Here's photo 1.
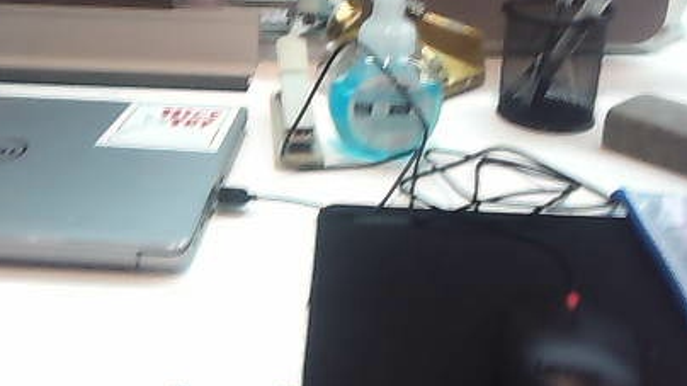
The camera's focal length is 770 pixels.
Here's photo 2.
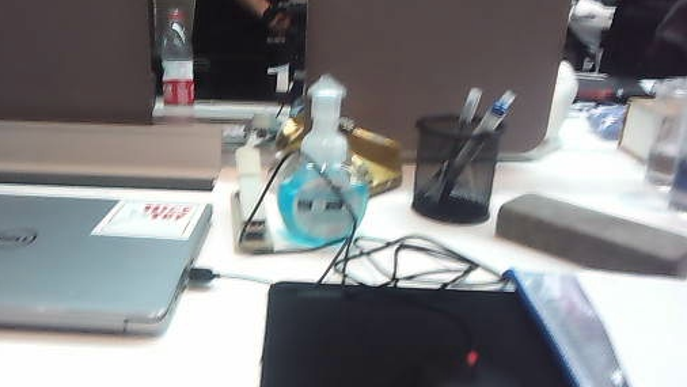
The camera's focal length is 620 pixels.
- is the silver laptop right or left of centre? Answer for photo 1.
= left
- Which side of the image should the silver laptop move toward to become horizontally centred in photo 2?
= right
